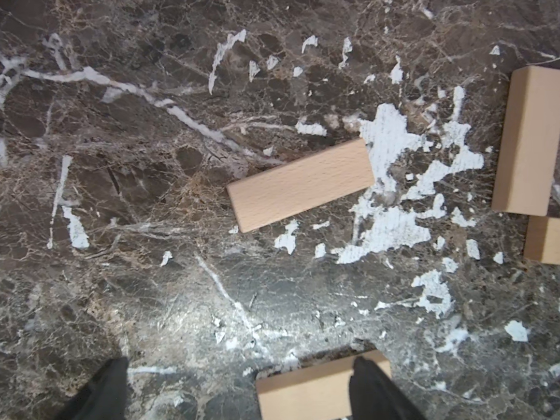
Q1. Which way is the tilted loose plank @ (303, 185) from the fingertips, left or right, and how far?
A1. 39 mm to the right

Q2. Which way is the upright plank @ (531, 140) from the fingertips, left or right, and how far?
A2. 190 mm to the right

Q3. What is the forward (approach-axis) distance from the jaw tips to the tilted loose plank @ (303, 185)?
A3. 118 mm

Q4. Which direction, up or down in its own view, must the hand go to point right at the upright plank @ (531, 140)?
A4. up

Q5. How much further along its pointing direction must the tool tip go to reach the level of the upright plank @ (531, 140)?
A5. 141 mm

